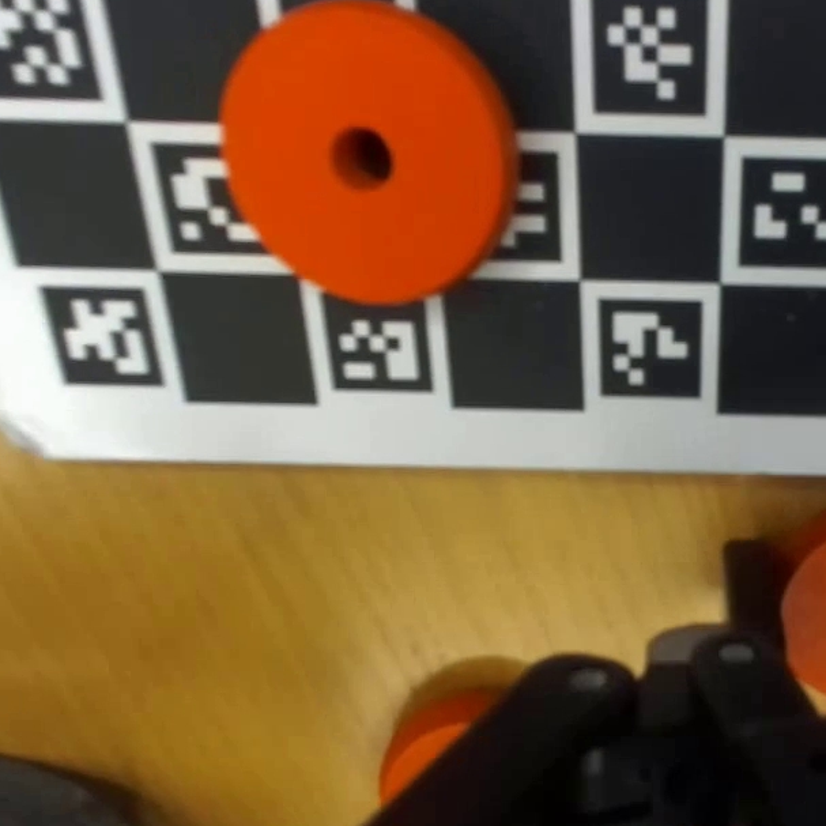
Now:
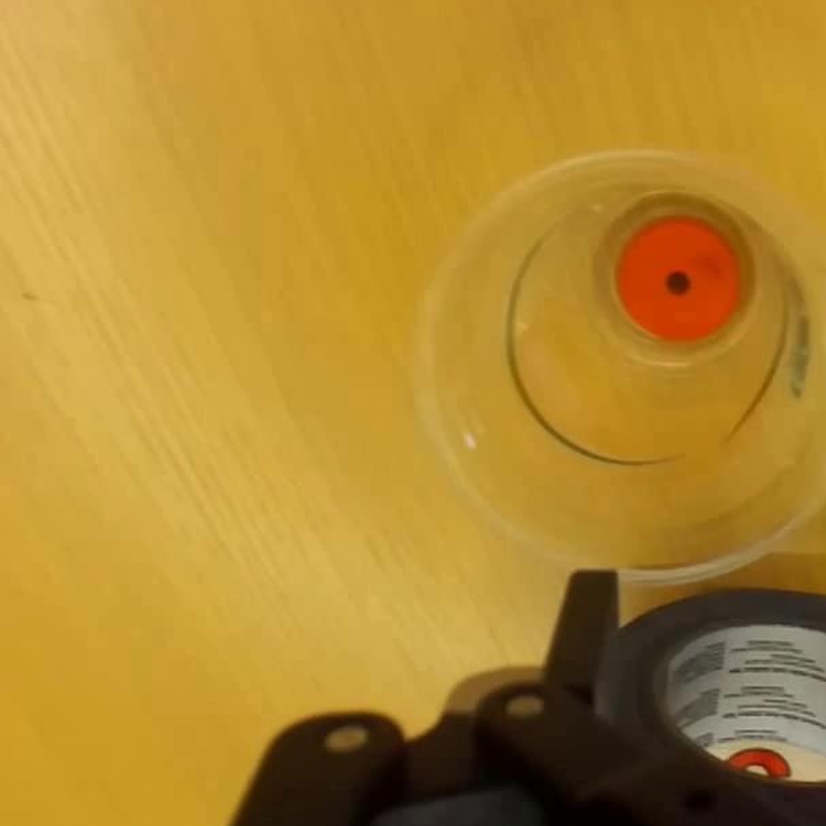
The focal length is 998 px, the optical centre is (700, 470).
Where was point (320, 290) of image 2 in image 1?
out of view
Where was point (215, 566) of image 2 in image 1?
out of view
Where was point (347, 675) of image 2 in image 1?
out of view
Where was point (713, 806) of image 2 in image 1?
on the gripper
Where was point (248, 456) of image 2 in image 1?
out of view
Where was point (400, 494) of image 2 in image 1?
out of view
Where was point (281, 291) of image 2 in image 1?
out of view
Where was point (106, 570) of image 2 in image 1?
out of view
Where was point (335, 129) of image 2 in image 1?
out of view
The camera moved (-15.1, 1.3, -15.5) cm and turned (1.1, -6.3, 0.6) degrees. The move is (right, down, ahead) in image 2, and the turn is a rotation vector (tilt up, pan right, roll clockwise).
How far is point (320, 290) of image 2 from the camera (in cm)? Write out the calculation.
Match in image 1: out of view, so can't triangulate
Depth ≈ 31.6 cm
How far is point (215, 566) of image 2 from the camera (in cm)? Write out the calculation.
Match in image 1: out of view, so can't triangulate
Depth ≈ 35.7 cm
